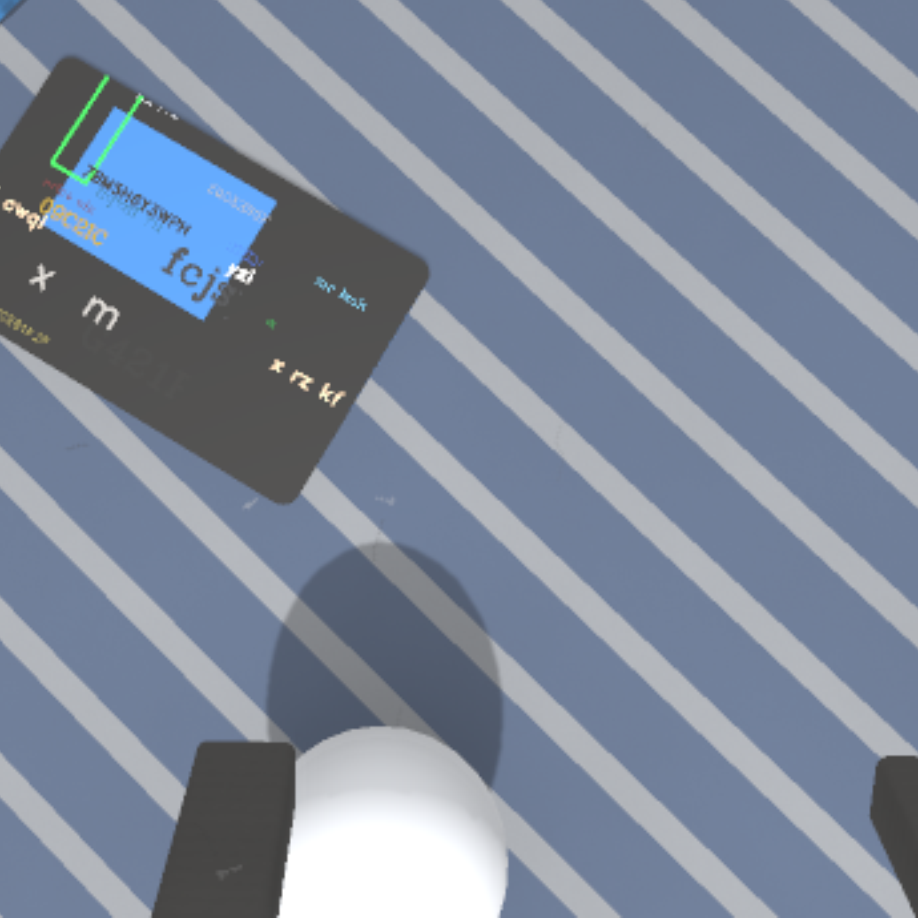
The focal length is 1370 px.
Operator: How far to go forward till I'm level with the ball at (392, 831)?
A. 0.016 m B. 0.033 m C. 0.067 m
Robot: C
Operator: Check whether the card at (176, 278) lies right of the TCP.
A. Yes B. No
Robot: B
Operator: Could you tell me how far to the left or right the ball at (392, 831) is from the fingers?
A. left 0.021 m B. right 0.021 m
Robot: A
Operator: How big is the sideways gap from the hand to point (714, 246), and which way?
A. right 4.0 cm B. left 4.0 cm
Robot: A
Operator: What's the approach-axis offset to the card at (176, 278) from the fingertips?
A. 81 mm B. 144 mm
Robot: B
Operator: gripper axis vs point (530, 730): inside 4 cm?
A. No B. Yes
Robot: A
